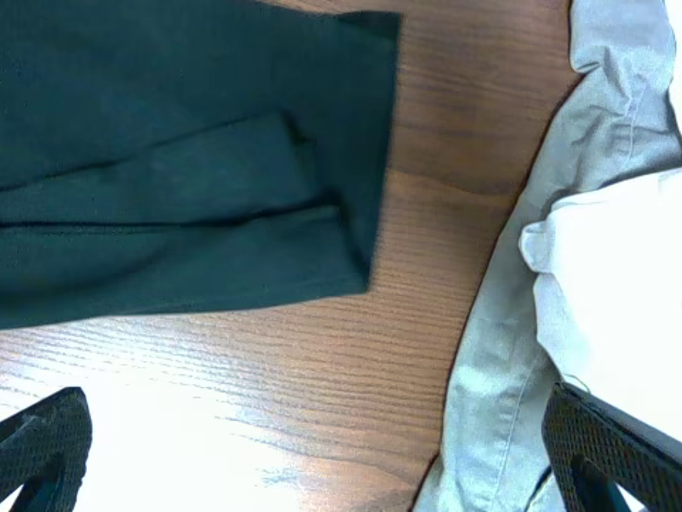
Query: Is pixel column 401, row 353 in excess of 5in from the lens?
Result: yes
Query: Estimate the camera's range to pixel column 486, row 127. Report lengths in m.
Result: 0.312m
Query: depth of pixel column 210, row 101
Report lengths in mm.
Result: 278mm
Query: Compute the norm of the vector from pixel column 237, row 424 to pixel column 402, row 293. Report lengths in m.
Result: 0.129m
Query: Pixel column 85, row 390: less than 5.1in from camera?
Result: no
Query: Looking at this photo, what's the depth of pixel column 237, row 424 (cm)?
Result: 27.3cm
